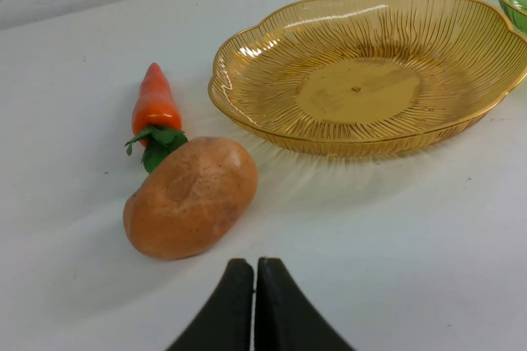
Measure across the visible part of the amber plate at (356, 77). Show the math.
True size ≈ 23.5 cm
Edge pixels: (211, 78), (523, 78)
Size in the image = 523 − 211 = 312 px
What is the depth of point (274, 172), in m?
0.34
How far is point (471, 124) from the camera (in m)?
0.29
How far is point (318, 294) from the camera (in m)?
0.25
